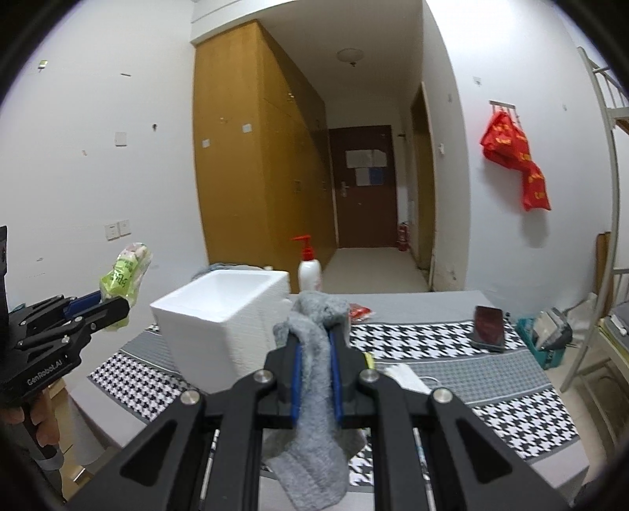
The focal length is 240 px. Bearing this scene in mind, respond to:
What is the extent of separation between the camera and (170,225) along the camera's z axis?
1.398m

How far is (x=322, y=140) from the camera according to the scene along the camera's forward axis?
127.00 inches

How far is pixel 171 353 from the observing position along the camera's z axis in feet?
1.120

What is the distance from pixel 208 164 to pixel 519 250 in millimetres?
2234

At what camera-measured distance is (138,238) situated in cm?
114.2

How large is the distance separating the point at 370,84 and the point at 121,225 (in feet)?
11.442

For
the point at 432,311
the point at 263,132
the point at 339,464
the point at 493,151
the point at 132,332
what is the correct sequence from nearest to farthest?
the point at 339,464 < the point at 432,311 < the point at 493,151 < the point at 132,332 < the point at 263,132

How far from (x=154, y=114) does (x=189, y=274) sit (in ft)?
3.915

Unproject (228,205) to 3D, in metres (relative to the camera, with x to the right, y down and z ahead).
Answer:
(-0.626, -0.446, 1.623)

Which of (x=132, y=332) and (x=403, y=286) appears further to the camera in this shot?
(x=403, y=286)

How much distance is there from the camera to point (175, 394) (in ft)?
1.097

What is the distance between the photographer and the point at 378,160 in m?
3.547

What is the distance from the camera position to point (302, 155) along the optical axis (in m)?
2.287

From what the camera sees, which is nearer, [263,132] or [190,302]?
[190,302]

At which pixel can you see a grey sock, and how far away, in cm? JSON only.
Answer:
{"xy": [315, 377], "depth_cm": 8.9}

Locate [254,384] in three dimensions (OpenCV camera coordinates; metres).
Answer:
(-0.020, 0.038, 0.071)

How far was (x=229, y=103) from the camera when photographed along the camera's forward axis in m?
1.360

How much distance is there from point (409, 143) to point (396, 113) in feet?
3.062
